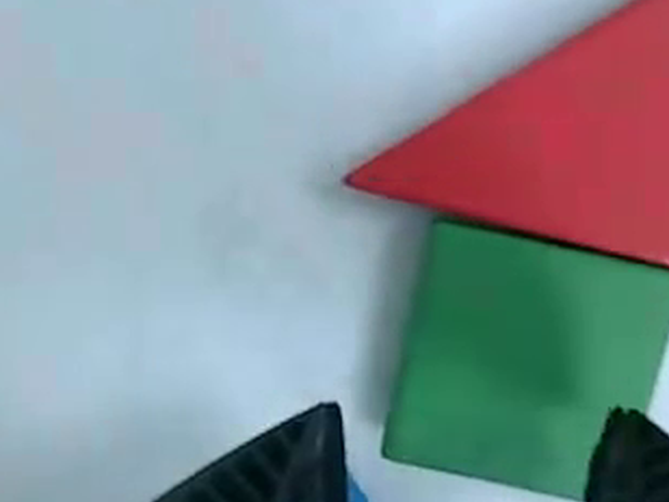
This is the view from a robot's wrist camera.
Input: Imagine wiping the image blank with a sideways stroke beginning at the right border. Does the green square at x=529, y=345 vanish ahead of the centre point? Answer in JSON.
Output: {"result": "yes"}
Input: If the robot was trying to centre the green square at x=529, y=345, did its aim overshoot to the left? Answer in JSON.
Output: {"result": "yes"}
